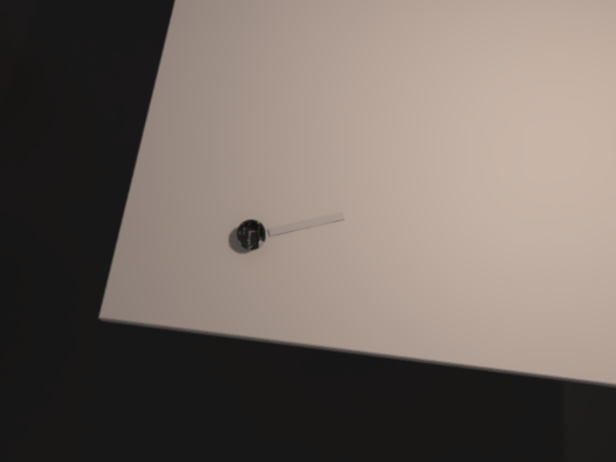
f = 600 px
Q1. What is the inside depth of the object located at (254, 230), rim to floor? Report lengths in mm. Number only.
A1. 17

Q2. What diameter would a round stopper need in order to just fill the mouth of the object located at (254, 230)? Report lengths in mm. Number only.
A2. 43

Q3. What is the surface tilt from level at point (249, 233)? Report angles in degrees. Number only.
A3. 0

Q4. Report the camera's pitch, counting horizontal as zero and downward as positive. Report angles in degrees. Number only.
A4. 71

